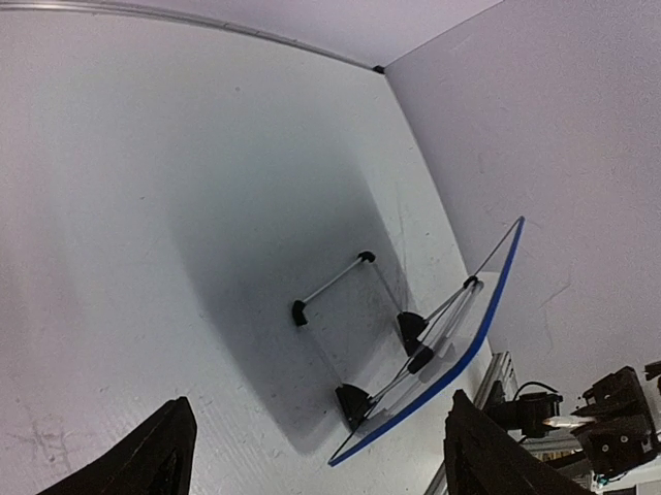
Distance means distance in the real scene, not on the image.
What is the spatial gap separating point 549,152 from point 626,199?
19.4 centimetres

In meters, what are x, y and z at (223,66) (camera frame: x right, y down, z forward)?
(-0.117, -0.208, 0.373)

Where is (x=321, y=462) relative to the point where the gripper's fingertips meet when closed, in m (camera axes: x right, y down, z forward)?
(0.000, 0.171, 0.211)

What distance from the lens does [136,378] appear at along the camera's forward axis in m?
0.215

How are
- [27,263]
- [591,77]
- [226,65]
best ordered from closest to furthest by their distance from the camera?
1. [27,263]
2. [226,65]
3. [591,77]

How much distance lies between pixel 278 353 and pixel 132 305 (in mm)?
141

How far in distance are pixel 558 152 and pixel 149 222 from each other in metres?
0.725

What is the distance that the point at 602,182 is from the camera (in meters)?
0.546

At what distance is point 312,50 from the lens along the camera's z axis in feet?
1.854

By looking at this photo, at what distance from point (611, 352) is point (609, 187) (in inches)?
14.55

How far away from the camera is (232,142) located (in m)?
0.350

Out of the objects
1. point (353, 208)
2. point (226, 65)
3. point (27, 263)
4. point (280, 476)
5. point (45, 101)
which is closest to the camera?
point (27, 263)

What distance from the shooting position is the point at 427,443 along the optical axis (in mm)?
446

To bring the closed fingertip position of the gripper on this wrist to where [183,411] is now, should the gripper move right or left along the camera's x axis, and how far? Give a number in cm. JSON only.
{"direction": "left", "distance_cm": 4.0}

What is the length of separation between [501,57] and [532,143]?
0.198 metres

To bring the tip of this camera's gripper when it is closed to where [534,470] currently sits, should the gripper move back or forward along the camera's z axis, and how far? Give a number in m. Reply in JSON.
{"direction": "back", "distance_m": 0.040}

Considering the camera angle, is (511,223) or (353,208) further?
(511,223)

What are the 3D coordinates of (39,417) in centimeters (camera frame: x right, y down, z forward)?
(-18.0, 11.3, 15.4)

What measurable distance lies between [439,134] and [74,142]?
707mm

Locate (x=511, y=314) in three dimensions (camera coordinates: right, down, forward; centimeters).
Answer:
(43.6, 16.8, 71.7)

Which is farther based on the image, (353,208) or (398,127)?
(398,127)

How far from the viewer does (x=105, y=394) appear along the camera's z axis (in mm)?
194

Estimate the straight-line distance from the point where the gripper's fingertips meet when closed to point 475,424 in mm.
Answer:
43

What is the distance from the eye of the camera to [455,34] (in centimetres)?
65.4

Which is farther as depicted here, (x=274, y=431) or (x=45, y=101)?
(x=274, y=431)

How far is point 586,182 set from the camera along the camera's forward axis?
1.865 feet

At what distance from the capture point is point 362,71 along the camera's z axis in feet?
2.144
